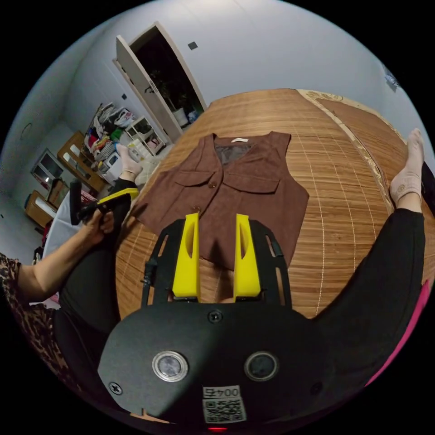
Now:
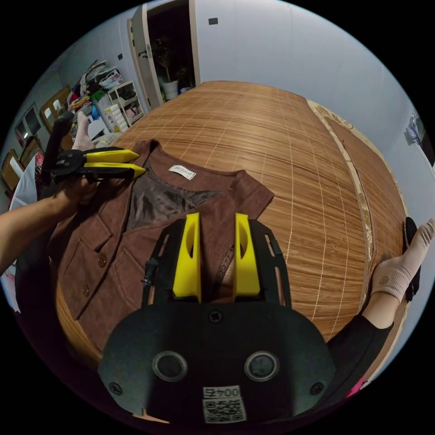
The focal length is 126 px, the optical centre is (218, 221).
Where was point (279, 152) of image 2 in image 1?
[288, 132]
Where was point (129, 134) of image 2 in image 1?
[177, 148]
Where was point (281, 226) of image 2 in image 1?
[302, 164]
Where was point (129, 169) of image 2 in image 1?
moved
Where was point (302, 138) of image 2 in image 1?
[301, 120]
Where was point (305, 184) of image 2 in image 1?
[310, 143]
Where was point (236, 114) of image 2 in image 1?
[251, 118]
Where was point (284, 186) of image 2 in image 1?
[297, 147]
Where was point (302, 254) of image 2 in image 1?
[321, 175]
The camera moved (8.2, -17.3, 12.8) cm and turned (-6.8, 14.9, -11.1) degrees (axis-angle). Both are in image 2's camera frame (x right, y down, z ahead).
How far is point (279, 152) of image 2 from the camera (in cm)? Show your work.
Match in image 1: (288, 132)
Lens distortion: too large to triangulate
Estimated depth ≈ 29.7 cm
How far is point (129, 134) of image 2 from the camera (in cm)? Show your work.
Match in image 1: (177, 148)
Lens distortion: too large to triangulate
Estimated depth ≈ 37.5 cm
